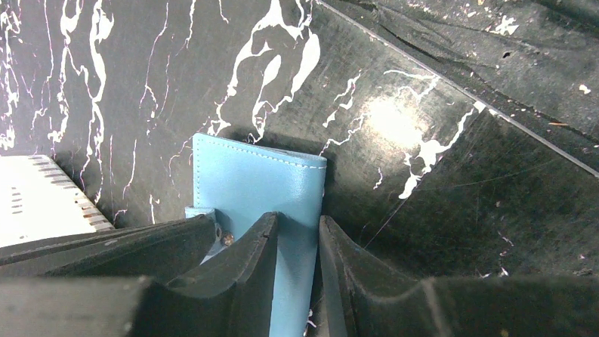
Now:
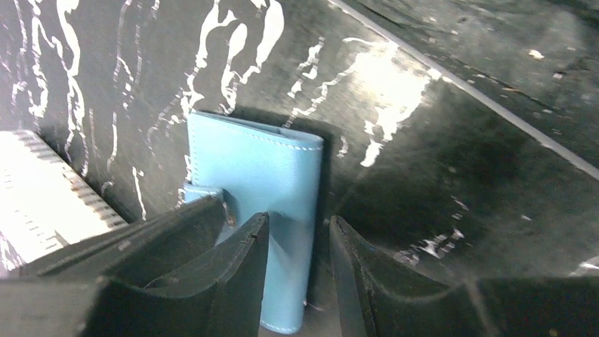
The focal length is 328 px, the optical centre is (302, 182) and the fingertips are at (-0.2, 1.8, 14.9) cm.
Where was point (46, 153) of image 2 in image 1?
[60, 179]
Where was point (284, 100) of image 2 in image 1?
[317, 130]
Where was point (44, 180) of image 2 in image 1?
[54, 206]
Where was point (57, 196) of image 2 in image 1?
[65, 222]
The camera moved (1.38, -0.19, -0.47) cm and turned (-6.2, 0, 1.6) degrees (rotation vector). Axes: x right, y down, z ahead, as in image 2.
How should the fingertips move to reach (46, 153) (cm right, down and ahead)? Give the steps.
Match in image 1: (60, 179)
Lens distortion: small
Corrected for the turn = (60, 179) rotated by (6.2, 0, -1.6) degrees = (58, 150)
Disparity in x = 58 - 46 = 12 px
Pixels from centre = 58 - 302 = -244 px
Depth = (focal length * move right - pixels from centre * move ahead) / disparity = (328 * 1.38 - (-244) * (-0.47)) / 12 = (452.64 - 114.68) / 12 = 337.96 / 12 = 28.2 cm
Right of the camera ≈ -22.5 cm
Down from the camera ≈ -2.5 cm
From the fingertips = (right, down, depth) - fingertips = (-22.5, -2.5, 28.2) - (-0.2, 1.8, 14.9) = (-22.3, -4.3, 13.3) cm
Between the fingers? no
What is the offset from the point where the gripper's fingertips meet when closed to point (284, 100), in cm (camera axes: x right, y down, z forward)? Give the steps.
Match in image 1: (317, 130)
Lens distortion: small
Corrected for the turn = (317, 130) rotated by (6.2, 0, -1.6) degrees = (315, 92)
Disparity in x = 315 - 284 = 31 px
Pixels from centre = 315 - 302 = 13 px
Depth = (focal length * move right - pixels from centre * move ahead) / disparity = (328 * 1.38 - 13 * (-0.47)) / 31 = (452.64 - (-6.11)) / 31 = 458.75 / 31 = 14.8 cm
Right of the camera = (x - centre x) * depth / focal length = (284 - 302) * 14.8 / 328 = -0.8 cm
Down from the camera = (y - centre y) * depth / focal length = (100 - 182) * 14.8 / 328 = -3.7 cm
From the fingertips = (right, down, depth) - fingertips = (-0.8, -3.7, 14.8) - (-0.2, 1.8, 14.9) = (-0.6, -5.5, -0.1) cm
Between the fingers? no
